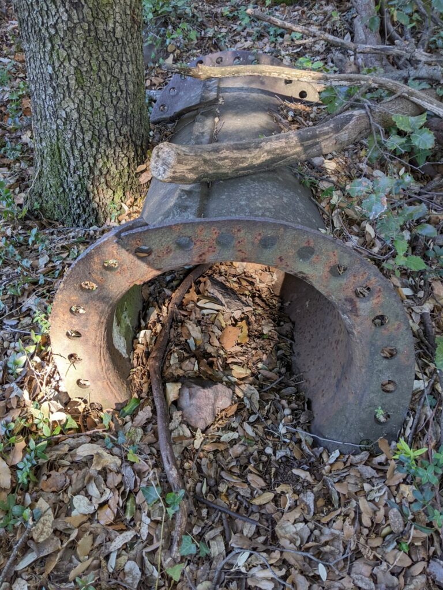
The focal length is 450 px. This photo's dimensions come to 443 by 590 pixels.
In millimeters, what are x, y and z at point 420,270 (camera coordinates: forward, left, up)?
(2715, -1214, 149)

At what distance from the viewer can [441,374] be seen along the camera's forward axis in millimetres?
2375

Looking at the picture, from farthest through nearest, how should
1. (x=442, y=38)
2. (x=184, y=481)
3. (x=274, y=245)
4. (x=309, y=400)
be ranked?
(x=442, y=38)
(x=309, y=400)
(x=184, y=481)
(x=274, y=245)

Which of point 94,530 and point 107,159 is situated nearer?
point 94,530

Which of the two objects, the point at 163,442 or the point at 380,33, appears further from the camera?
the point at 380,33

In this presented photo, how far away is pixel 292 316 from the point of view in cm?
312

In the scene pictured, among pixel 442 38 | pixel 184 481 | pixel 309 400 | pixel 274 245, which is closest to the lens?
pixel 274 245

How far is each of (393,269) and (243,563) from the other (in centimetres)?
179

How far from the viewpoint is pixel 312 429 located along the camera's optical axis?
2553mm

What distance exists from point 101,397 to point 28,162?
212 cm

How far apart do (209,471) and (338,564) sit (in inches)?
28.7

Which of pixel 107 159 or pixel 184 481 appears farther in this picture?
pixel 107 159

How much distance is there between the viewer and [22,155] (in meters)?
3.53

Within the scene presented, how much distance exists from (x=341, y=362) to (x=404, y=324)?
50 cm

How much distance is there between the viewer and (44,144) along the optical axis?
9.39 feet

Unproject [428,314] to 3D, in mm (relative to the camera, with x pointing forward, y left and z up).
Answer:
(2566, -1191, -115)

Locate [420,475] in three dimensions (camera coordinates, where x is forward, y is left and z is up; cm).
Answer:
(207, -92, -84)

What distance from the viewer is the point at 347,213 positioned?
9.32 ft

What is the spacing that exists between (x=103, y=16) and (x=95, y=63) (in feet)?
0.80

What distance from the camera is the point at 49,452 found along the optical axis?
214 centimetres

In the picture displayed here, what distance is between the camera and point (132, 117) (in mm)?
2891

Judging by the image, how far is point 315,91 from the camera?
3.18 metres

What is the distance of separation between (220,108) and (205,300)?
1.24m
